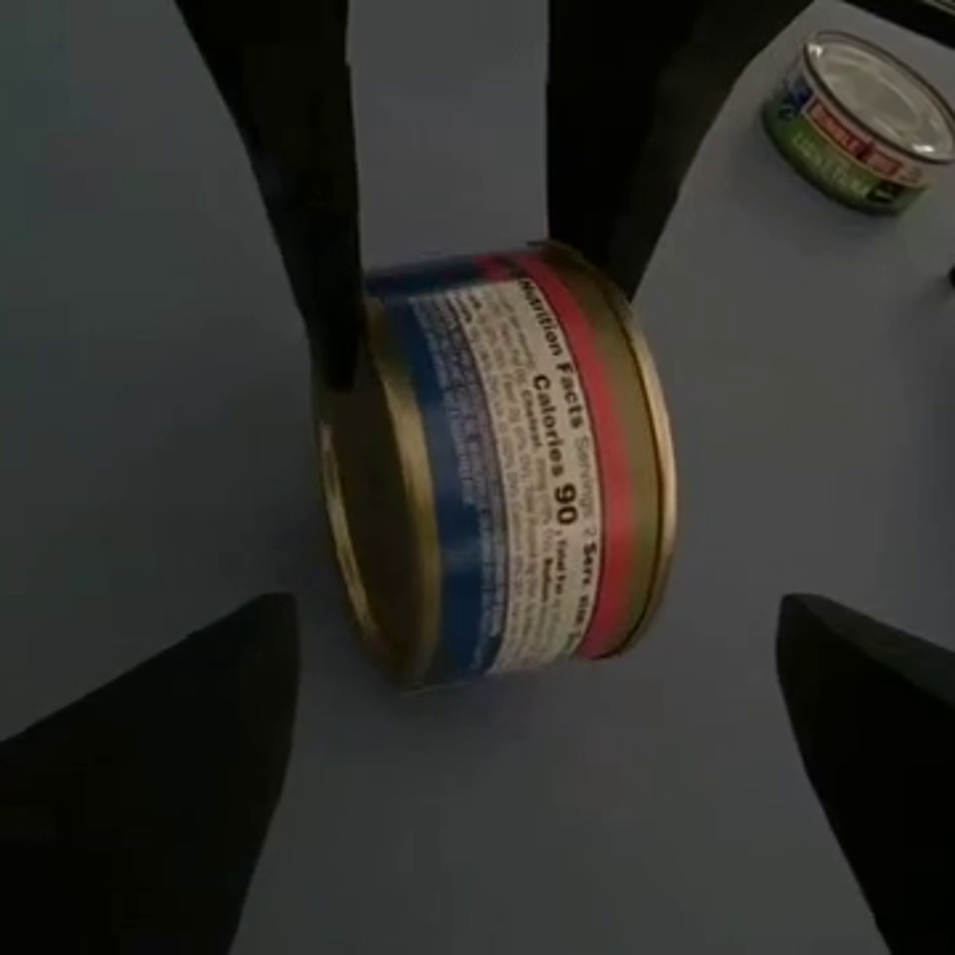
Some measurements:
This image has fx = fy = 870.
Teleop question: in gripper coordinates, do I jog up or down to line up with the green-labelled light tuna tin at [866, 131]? up
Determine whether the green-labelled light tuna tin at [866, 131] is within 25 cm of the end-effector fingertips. no
